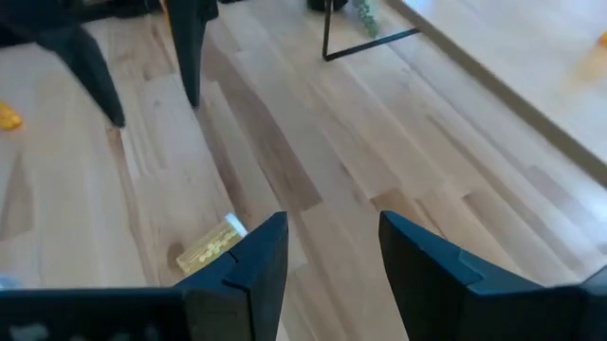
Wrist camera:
Please tell me the depth of the surface at (495, 88) as seen from the camera. (Unit: m) Digits only.

0.227

Please tell me the depth of the yellow bottle at pixel (210, 243) as seen from the camera. (Unit: m) Digits only.

0.296

Please tell me the depth of the surface at (146, 171) as seen from the camera. (Unit: m) Digits only.

0.338

